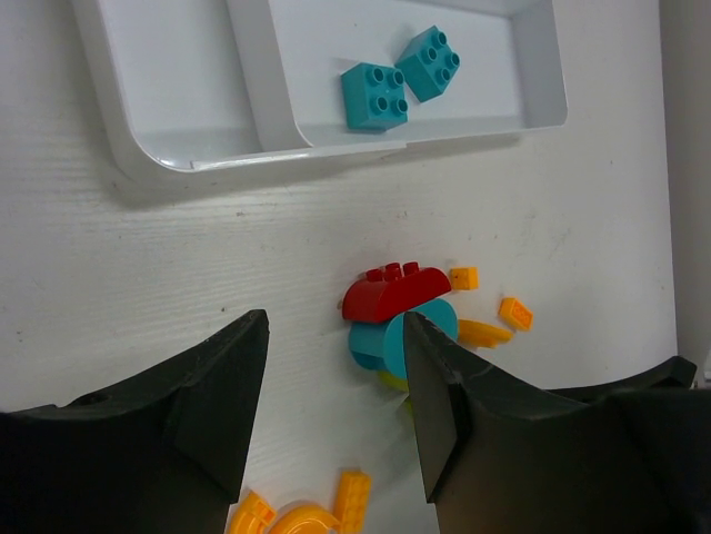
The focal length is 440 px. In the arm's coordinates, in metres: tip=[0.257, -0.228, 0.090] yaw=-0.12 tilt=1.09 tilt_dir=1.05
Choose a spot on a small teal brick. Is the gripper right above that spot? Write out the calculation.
Small teal brick: at (428, 63)
Spot straight below the gripper: (243, 314)
Offset right in the picture: about 0.107 m
Offset up in the picture: about 0.155 m
Picture right, in the arm's axes = (cos(yaw), sin(yaw)) = (cos(-0.12), sin(-0.12)) = (0.993, -0.120)
Picture up, in the arm's axes = (-sin(yaw), cos(yaw)) = (0.120, 0.993)
Move = offset right * picture right + offset up * picture up = 0.107 * (0.993, -0.120) + 0.155 * (0.120, 0.993) = (0.125, 0.141) m
Target = tip + move = (0.257, -0.228) + (0.125, 0.141) = (0.382, -0.087) m
Length of the move = sqrt(0.125^2 + 0.141^2) = 0.188 m
Lined up (within 0.02 m)? 0.188 >= 0.02, so no
